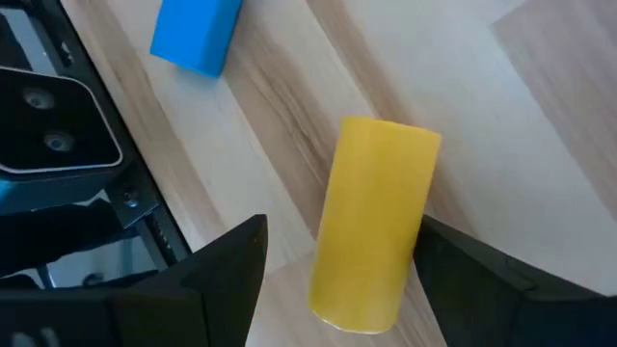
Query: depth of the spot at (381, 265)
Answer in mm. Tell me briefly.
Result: The spot at (381, 265) lies at roughly 88 mm from the camera.
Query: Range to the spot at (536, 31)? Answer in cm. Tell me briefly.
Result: The spot at (536, 31) sits 8.8 cm from the camera.
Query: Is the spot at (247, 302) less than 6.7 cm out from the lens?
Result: no
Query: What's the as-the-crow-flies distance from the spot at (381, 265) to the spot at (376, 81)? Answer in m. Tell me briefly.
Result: The 3D distance between the spot at (381, 265) and the spot at (376, 81) comes to 0.059 m.
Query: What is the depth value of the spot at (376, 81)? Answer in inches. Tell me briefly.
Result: Along the camera's viewing axis, the spot at (376, 81) is 4.1 in out.
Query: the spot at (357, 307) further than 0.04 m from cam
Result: yes
